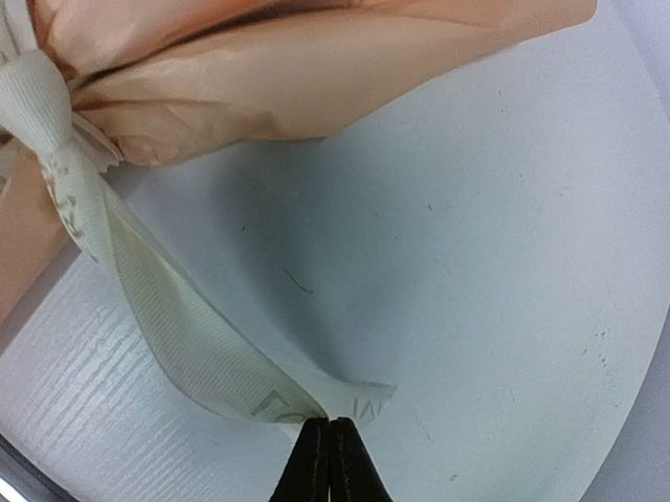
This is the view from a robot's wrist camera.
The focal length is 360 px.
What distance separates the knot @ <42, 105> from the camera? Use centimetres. 7.0
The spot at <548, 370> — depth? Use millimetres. 210
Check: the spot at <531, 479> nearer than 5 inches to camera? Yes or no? No.
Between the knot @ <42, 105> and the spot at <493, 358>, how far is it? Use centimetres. 23.3
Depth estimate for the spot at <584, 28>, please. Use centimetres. 26.2
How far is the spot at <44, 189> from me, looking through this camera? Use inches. 3.9
